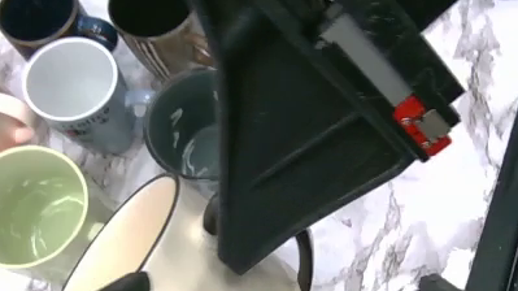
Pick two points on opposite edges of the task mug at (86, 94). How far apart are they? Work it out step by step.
Actual size ≈ 6.6 cm
Edge pixels: (57, 130), (115, 60)
Apparent size = √((115 − 57)² + (130 − 60)²) = 91 px
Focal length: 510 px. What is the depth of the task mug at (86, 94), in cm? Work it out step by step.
Depth = focal length × actual size ÷ apparent size = 510 × 6.6 ÷ 91 = 37.0 cm
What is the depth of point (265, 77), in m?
0.152
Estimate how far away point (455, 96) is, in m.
0.140
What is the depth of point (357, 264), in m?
0.420
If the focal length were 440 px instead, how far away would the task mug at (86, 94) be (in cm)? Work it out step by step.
Depth = focal length × actual size ÷ apparent size = 440 × 6.6 ÷ 91 = 31.9 cm
